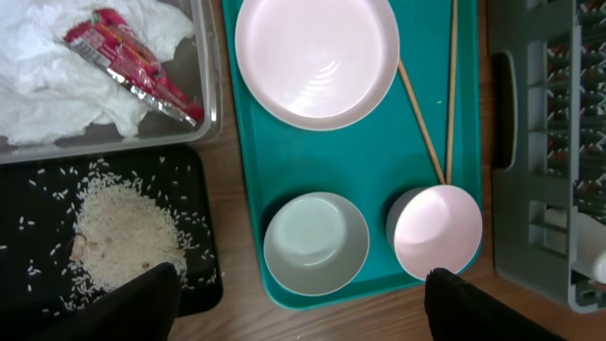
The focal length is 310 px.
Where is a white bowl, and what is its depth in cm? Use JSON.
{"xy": [316, 245], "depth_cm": 38.7}
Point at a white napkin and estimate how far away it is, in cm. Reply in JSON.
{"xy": [60, 96], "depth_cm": 29.5}
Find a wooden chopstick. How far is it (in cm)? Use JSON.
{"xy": [401, 64], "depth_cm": 37.2}
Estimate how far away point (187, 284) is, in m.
0.362
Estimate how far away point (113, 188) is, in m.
0.333
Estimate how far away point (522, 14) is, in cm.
35.1
